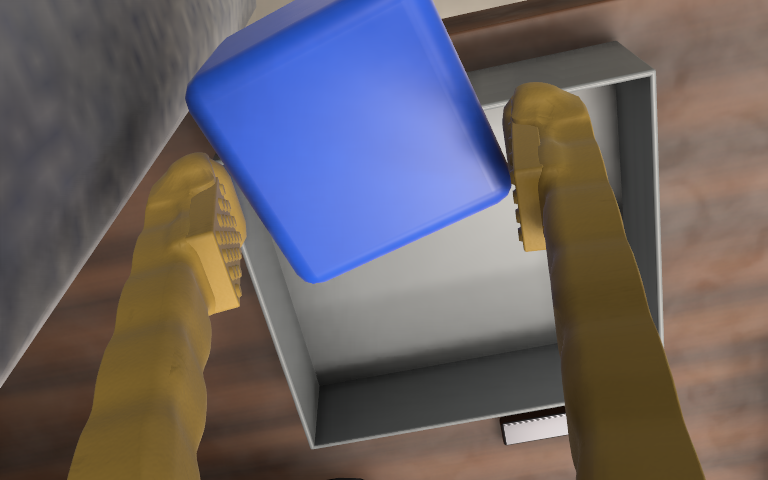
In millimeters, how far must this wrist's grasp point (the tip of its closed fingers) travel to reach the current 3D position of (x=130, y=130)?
62

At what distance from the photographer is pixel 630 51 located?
33.8 cm

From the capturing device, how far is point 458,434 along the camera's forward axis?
1.572ft

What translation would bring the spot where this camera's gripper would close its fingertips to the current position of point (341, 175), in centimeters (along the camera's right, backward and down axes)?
(-0.6, 0.5, 0.2)

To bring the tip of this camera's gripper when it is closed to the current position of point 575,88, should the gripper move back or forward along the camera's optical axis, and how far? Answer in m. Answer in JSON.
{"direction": "forward", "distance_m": 0.140}

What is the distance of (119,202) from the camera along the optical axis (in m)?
0.17

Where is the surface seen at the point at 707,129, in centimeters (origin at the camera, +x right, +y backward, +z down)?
(17.1, -38.1, -5.8)

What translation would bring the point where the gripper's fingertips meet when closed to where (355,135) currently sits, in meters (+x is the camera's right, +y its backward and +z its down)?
(-0.003, 0.010, -0.007)

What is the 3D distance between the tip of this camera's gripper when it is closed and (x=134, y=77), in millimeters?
69

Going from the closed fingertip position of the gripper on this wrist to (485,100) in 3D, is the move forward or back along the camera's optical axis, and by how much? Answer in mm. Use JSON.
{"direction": "forward", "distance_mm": 147}

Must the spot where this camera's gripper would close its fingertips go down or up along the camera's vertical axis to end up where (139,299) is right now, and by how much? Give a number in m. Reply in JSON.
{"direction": "down", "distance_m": 0.027}

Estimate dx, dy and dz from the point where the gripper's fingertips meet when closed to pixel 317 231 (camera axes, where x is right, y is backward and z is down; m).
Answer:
(-0.013, -0.002, 0.015)

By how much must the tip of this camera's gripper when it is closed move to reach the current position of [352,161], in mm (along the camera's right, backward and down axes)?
(-4, 7, -1)

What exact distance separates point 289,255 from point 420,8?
6.7 centimetres

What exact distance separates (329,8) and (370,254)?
59 millimetres

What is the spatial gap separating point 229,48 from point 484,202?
71mm

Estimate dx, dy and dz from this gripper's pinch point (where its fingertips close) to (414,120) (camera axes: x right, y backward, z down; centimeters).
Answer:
(1.0, 1.1, -1.0)

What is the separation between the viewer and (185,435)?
0.333 ft

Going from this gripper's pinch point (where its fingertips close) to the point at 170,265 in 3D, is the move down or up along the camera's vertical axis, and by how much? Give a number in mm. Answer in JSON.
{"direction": "down", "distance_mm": 21}

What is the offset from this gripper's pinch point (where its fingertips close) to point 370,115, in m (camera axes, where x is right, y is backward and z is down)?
(0.000, 0.012, -0.011)
